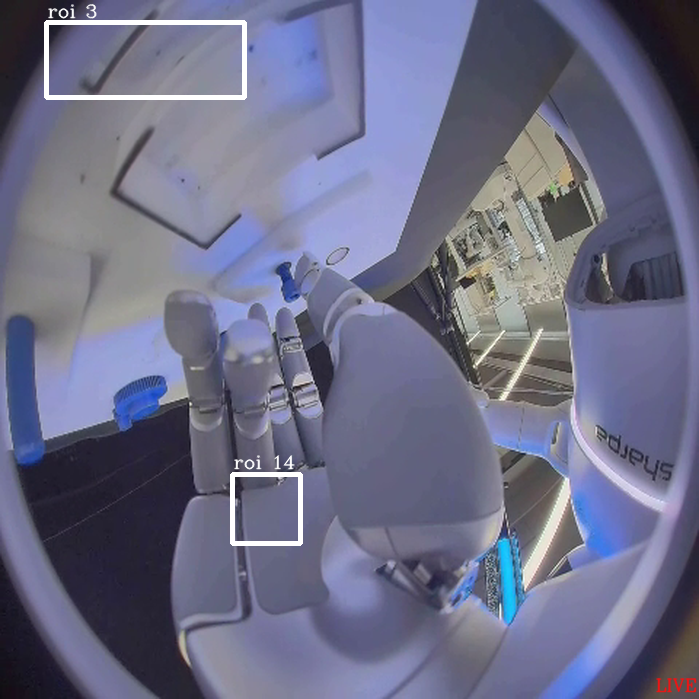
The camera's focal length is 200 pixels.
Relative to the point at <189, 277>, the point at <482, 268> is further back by 2.406 metres.
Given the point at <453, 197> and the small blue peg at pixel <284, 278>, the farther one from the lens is the point at <453, 197>.
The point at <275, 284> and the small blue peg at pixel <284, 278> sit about 0.027 metres from each other.
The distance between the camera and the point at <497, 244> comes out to 2.392 metres.
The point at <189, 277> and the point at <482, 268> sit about 3.434 metres from each other.
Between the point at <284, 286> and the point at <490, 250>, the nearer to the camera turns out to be the point at <284, 286>.
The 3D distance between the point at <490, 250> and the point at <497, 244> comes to 0.149 metres.
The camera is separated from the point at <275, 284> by 0.149 metres.
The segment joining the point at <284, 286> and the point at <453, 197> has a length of 0.215 metres.
